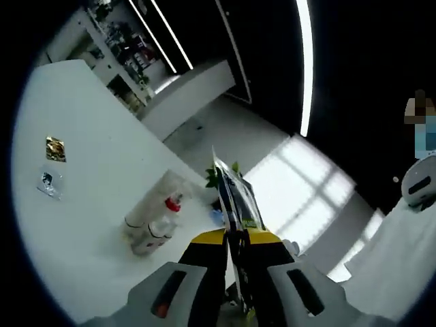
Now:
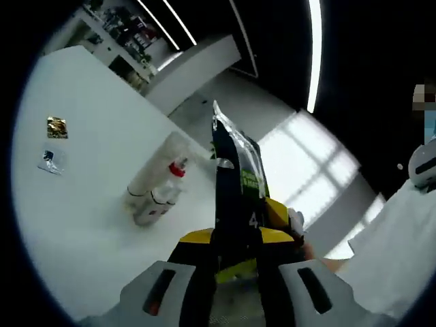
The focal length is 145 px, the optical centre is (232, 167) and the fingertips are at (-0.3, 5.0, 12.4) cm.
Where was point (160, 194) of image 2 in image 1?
[157, 228]
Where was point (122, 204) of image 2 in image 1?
[120, 234]
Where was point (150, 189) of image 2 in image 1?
[148, 223]
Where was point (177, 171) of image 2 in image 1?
[173, 206]
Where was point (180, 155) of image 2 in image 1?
[176, 191]
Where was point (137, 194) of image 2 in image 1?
[135, 225]
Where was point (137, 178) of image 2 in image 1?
[134, 211]
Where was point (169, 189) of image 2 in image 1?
[165, 224]
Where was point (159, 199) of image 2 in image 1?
[156, 232]
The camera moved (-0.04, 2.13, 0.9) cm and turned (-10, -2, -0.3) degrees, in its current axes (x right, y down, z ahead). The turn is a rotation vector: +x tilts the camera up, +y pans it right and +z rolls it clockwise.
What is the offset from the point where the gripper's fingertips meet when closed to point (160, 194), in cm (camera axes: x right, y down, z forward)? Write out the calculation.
Match in image 1: (157, 228)
Lens distortion: too large to triangulate
Estimated depth: about 21.7 cm
Right of the camera: about -12.0 cm
Down from the camera: about 4.5 cm
Offset = (right, down, depth) - fingertips = (-12.0, 4.5, 21.7) - (-0.3, 5.0, 12.4) = (-11.7, -0.5, 9.3) cm
Between the fingers? no
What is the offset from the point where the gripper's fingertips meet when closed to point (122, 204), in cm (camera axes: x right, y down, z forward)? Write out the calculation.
Match in image 1: (120, 234)
Lens distortion: too large to triangulate
Estimated depth: about 22.3 cm
Right of the camera: about -22.1 cm
Down from the camera: about 7.5 cm
Offset = (right, down, depth) - fingertips = (-22.1, 7.5, 22.3) - (-0.3, 5.0, 12.4) = (-21.8, 2.5, 9.9) cm
Between the fingers? no
